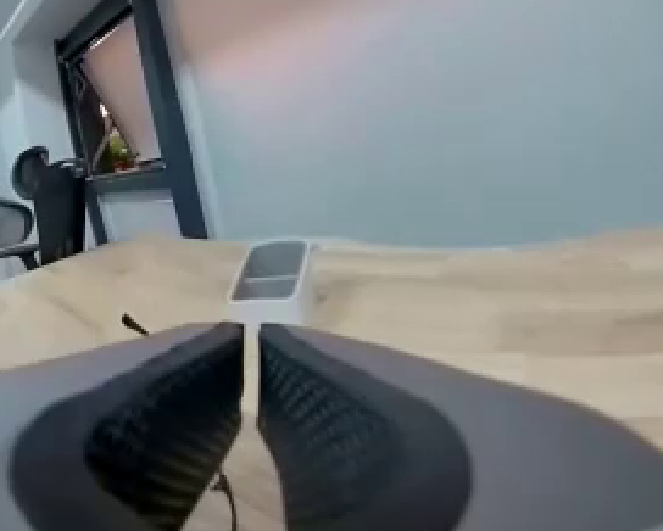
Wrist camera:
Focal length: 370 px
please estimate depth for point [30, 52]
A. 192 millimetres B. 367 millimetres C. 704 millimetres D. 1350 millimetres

D. 1350 millimetres

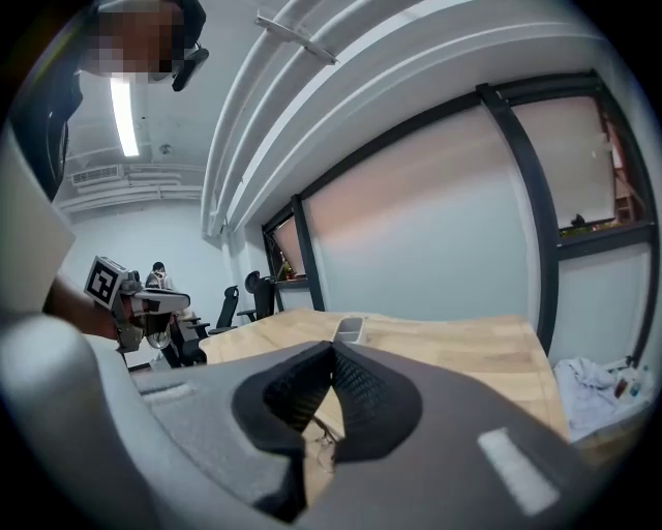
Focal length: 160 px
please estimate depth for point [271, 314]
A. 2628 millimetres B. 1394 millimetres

B. 1394 millimetres

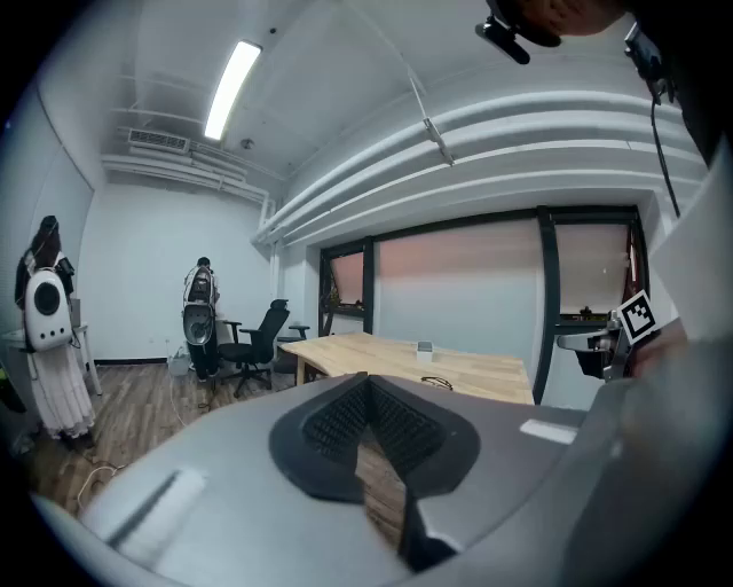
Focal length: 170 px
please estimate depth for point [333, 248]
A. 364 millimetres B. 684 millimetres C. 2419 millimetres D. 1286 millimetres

C. 2419 millimetres

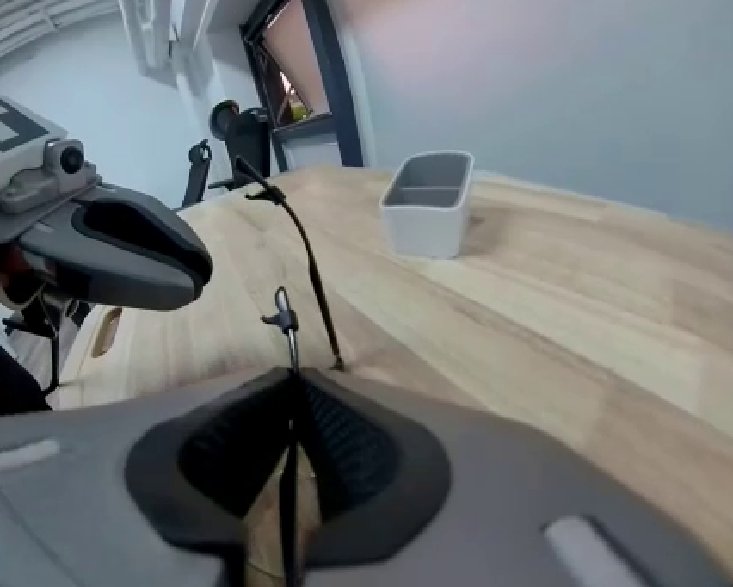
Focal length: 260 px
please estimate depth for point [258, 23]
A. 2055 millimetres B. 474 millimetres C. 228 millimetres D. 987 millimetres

D. 987 millimetres

